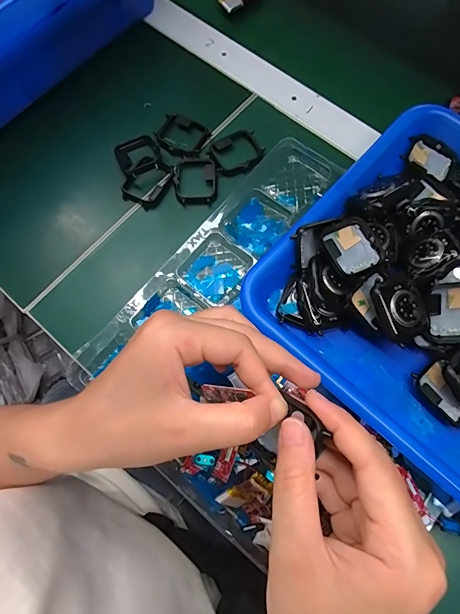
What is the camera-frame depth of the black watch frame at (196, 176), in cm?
33.2
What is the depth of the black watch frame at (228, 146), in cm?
33.8
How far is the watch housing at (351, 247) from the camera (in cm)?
26.9
